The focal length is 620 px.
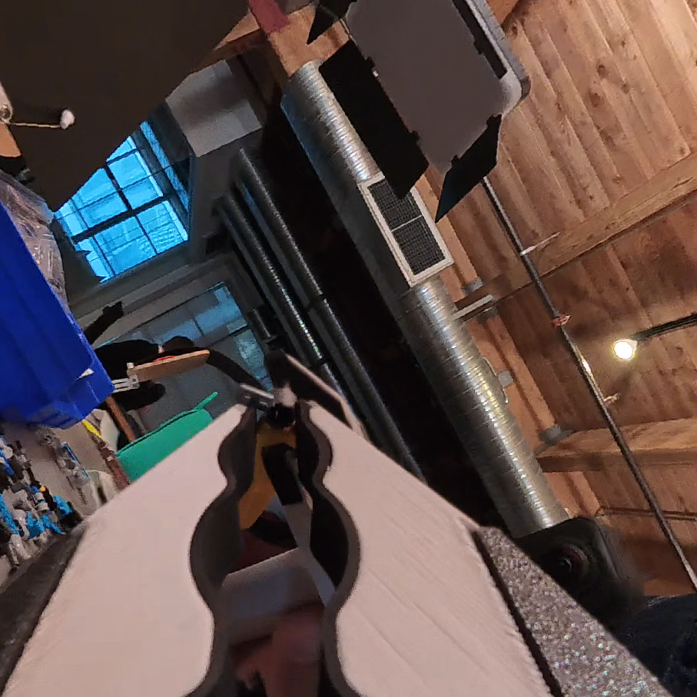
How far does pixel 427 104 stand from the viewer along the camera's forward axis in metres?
0.942

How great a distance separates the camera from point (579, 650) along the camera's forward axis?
7.3 centimetres

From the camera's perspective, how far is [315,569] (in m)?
0.161

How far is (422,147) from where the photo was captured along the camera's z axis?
99.9 cm

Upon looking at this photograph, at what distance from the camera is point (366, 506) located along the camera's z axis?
0.320 feet

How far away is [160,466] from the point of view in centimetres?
10.4

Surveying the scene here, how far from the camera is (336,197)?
14.008ft

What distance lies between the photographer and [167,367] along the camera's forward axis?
67.56 inches
